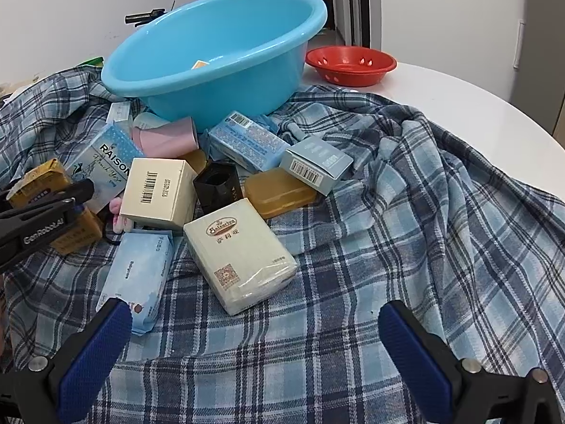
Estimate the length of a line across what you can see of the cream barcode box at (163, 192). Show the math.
Real span ≈ 6.1 cm
Endpoints: (125, 187), (196, 197)
Apparent span = √((196 − 125)² + (197 − 187)²) = 72 px
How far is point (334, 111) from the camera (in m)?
0.310
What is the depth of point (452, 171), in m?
0.204
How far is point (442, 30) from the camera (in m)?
1.116
